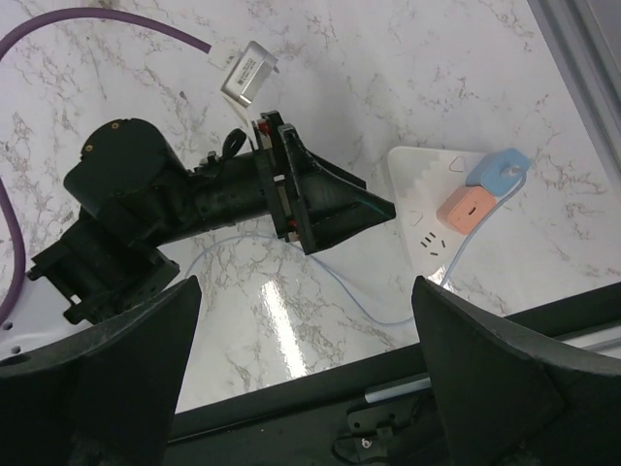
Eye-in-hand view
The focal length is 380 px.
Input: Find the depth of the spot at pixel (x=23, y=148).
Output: 0.552 m
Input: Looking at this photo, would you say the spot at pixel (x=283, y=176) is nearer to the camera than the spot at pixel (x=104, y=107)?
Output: yes
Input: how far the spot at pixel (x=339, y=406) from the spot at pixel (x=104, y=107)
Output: 0.497 m
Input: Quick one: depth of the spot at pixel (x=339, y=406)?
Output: 0.430 m
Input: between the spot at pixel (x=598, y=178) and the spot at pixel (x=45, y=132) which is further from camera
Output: the spot at pixel (x=45, y=132)
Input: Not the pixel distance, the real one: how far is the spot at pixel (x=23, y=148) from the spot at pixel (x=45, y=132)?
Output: 0.044 m
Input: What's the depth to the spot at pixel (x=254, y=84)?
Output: 0.283 m
